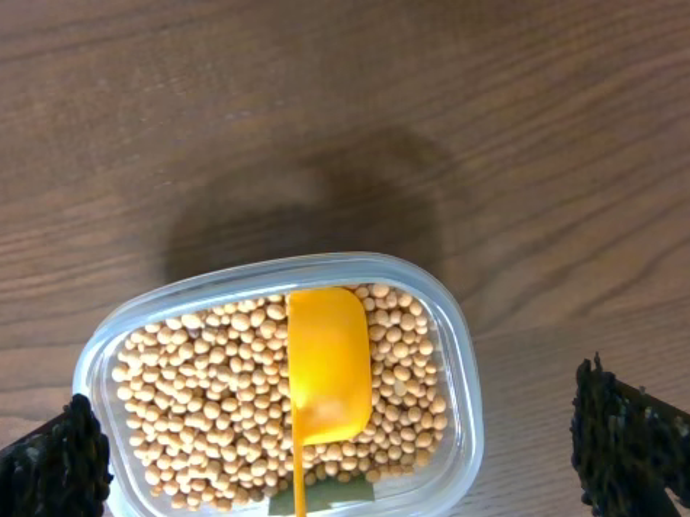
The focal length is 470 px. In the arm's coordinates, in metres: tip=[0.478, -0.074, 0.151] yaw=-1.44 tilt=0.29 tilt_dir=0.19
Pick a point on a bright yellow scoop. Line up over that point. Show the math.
Bright yellow scoop: pixel (327, 327)
Spot straight below the gripper: (326, 312)
Gap right in the image ~ 0.001 m
Gap up in the image ~ -0.006 m
Image right, in the arm's axes = (cos(yaw), sin(yaw)) = (cos(-1.44), sin(-1.44)) = (0.130, -0.991)
Image up, in the arm's axes = (-sin(yaw), cos(yaw)) = (0.991, 0.130)
Move = gap right * image right + gap up * image up = 0.001 * (0.130, -0.991) + (-0.006) * (0.991, 0.130) = (-0.006, -0.002) m
Target = tip + move = (0.478, -0.074) + (-0.006, -0.002) = (0.472, -0.076) m
Length of the move = sqrt((-0.006)**2 + (-0.002)**2) = 0.006 m
Lined up already (within 0.02 m)? 0.006 < 0.02, so yes
